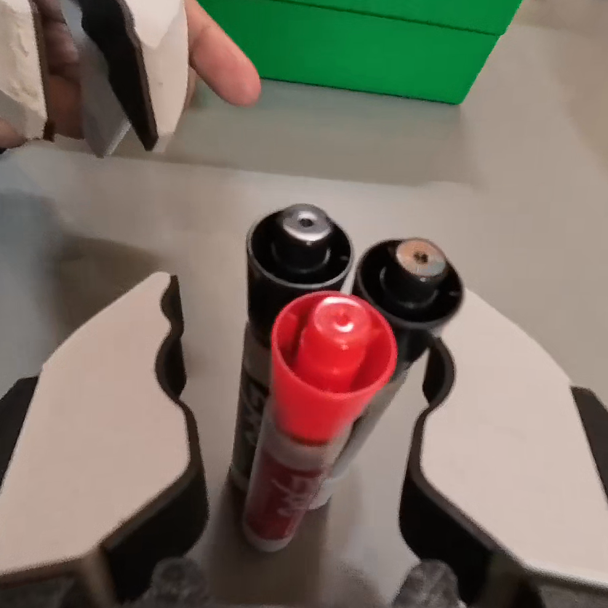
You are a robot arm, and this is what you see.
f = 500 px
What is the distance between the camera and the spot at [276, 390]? Roughly 3.1 inches from the viewpoint.
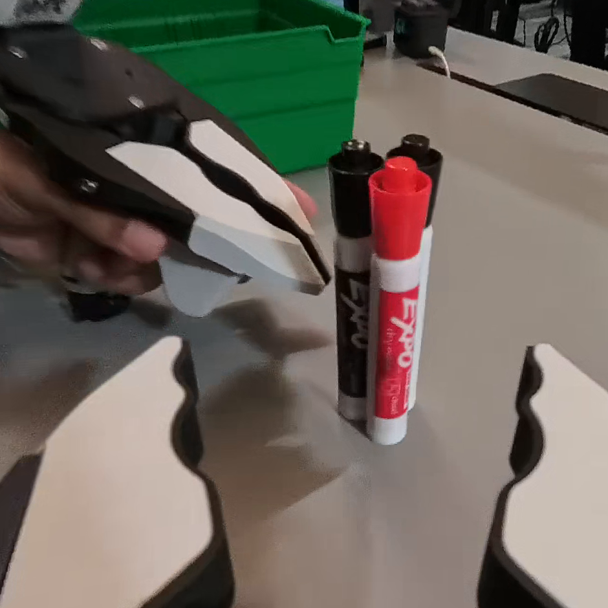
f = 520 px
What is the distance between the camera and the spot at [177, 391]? Roughly 4.2 inches from the viewpoint.
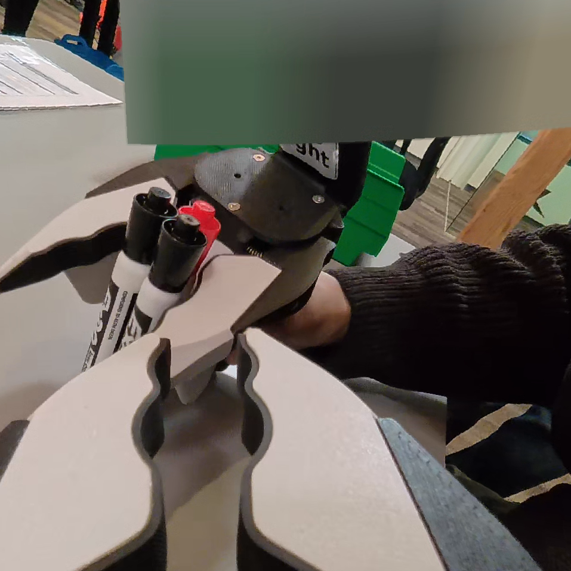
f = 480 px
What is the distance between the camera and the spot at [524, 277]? Roughly 14.0 inches from the viewpoint.
